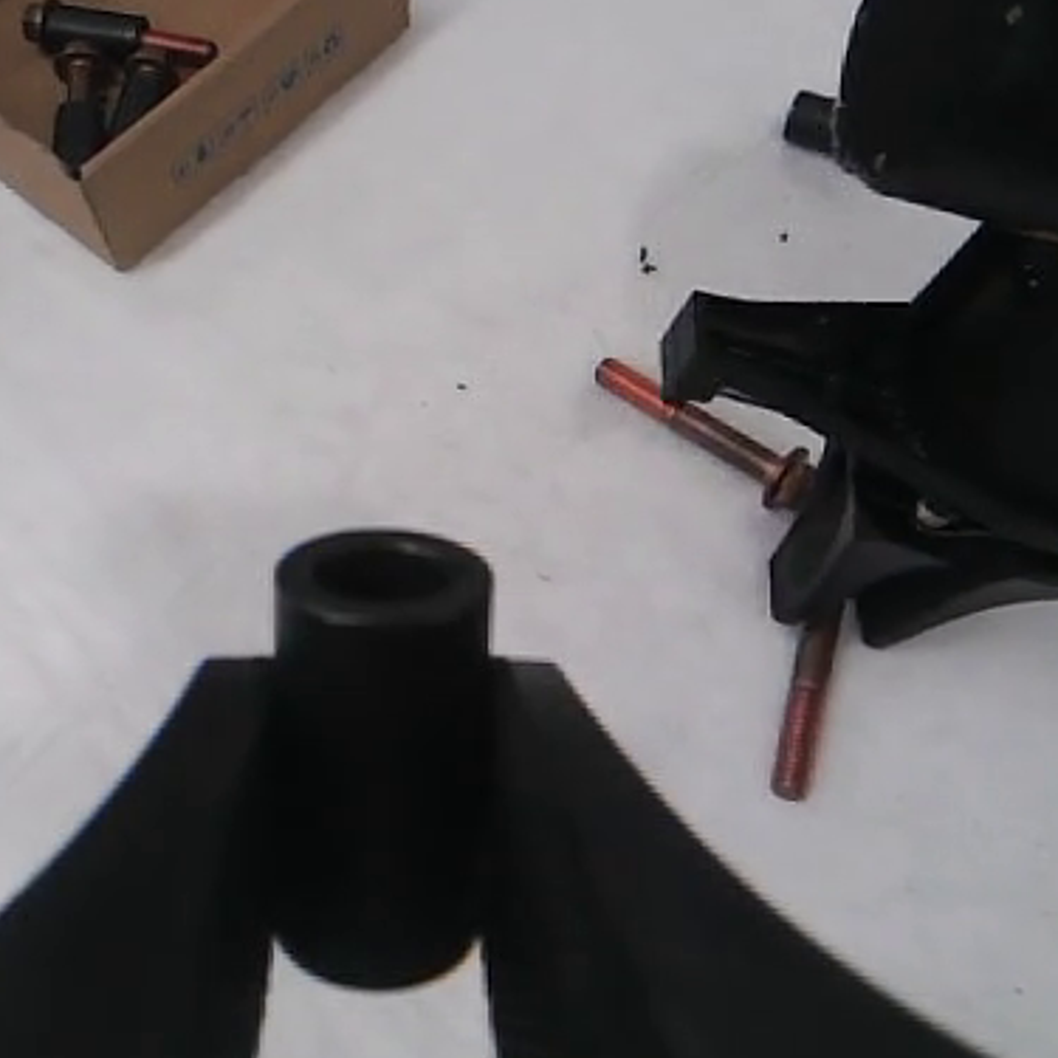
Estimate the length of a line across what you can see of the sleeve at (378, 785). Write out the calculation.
Actual size ≈ 3.6 cm
Opposite edges: (378, 531), (378, 988)
Size in pixels = 988 - 531 = 457 px
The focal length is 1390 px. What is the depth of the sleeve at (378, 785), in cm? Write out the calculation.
Distance from the camera = focal length · actual size / size in pixels = 1390 · 3.6 / 457 = 10.9 cm
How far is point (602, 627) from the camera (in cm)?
39.2
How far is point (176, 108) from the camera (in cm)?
44.7
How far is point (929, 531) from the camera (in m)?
0.309
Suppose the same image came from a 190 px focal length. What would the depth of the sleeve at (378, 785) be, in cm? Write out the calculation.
Distance from the camera = focal length · actual size / size in pixels = 190 · 3.6 / 457 = 1.5 cm
